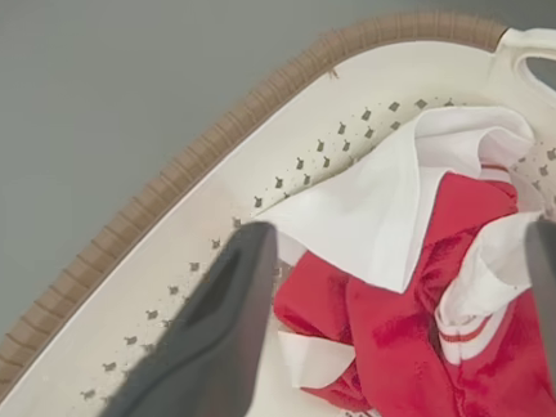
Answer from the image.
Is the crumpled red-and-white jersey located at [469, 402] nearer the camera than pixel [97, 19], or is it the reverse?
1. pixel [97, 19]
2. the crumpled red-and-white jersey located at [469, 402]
2. the crumpled red-and-white jersey located at [469, 402]
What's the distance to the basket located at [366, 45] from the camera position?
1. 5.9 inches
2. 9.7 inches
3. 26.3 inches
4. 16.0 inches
2. 9.7 inches
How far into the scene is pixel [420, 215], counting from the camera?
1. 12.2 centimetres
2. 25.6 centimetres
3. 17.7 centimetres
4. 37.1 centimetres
2. 25.6 centimetres
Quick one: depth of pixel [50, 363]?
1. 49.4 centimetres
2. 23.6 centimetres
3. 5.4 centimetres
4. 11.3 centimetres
2. 23.6 centimetres
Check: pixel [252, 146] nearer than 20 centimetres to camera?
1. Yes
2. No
2. No
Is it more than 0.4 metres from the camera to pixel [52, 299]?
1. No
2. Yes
1. No
